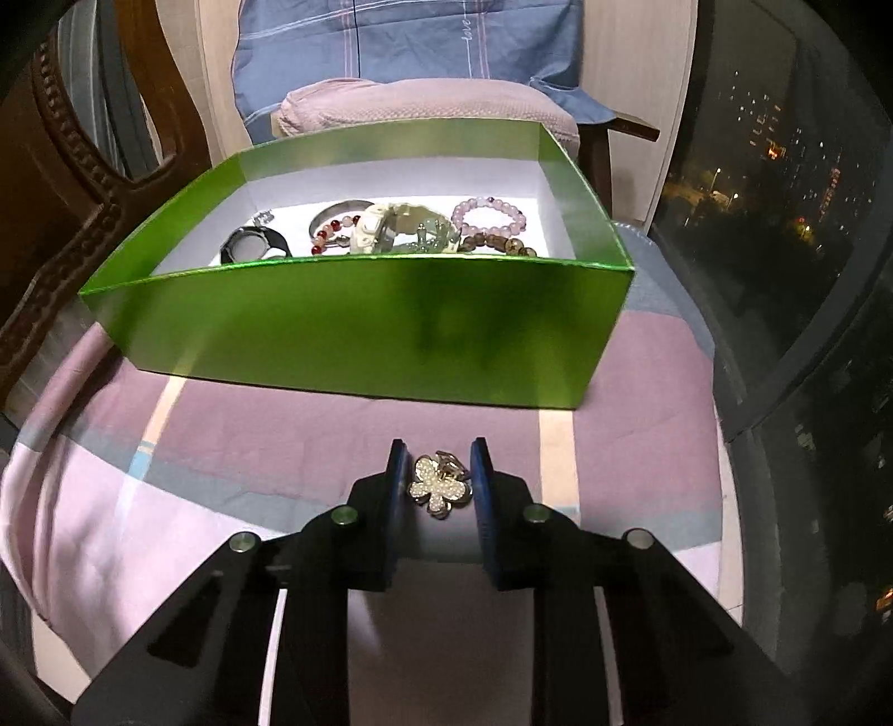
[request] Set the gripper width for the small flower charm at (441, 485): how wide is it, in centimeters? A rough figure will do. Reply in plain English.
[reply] Side to side, the width of the small flower charm at (441, 485) is about 2 cm.
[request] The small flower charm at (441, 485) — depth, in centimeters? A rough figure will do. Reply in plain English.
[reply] Seen from the camera, the small flower charm at (441, 485) lies at a depth of 11 cm.
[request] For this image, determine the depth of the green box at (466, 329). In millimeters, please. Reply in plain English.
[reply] Along the camera's viewing axis, the green box at (466, 329) is 108 mm out.
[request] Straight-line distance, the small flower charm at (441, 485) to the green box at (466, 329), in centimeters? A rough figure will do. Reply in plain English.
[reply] The real-world distance between the small flower charm at (441, 485) and the green box at (466, 329) is approximately 5 cm.
